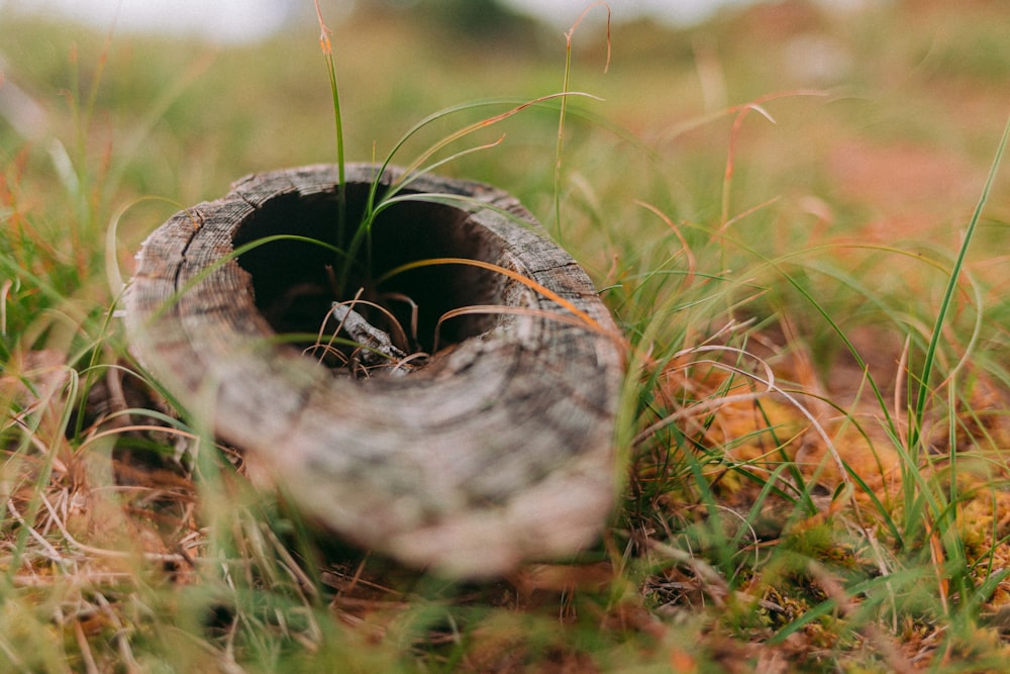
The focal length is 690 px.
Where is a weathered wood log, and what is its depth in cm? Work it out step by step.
Location: (412, 431)
Edge pixels: (149, 237), (618, 480)
Size in the image = √((618 − 149)² + (480 − 237)²) = 528 px
Actual size ≈ 16.9 cm
Distance from the camera = focal length × actual size ÷ size in the image = 690 × 16.9 ÷ 528 = 22.1 cm
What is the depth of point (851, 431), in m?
0.35
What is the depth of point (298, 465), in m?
0.20
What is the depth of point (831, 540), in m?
0.27
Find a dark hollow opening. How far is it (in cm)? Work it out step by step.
Location: (391, 247)
Edge pixels: (235, 247), (504, 279)
Size in the image = √((504 − 235)² + (279 − 247)²) = 271 px
Actual size ≈ 12.4 cm
Distance from the camera = focal length × actual size ÷ size in the image = 690 × 12.4 ÷ 271 = 31.6 cm
